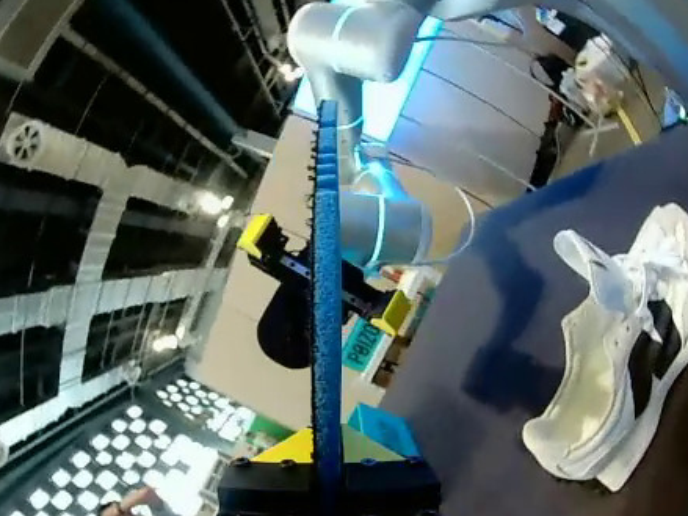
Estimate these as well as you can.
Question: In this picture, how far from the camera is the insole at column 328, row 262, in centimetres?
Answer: About 9.1 cm

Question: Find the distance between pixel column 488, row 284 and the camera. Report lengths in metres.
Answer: About 0.722 m

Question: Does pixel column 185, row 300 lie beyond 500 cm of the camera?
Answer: Yep

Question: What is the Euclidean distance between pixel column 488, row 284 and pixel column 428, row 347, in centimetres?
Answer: About 28.5 cm

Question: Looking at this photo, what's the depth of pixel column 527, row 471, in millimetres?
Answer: About 302 mm

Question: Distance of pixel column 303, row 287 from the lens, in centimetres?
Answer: About 29.2 cm

